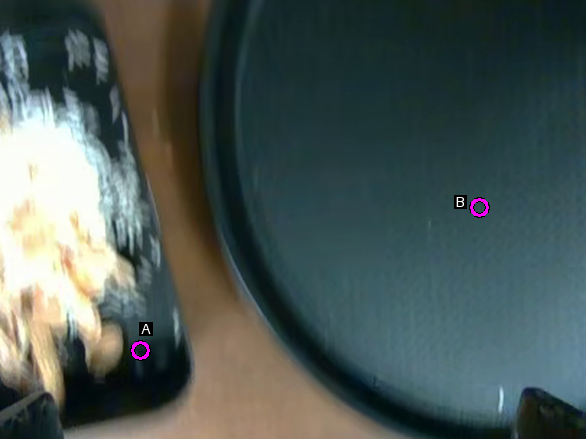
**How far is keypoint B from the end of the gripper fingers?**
Around 18.5 centimetres, I'd say.

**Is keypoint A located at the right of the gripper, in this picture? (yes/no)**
no

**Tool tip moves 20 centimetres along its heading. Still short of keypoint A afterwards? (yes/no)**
no

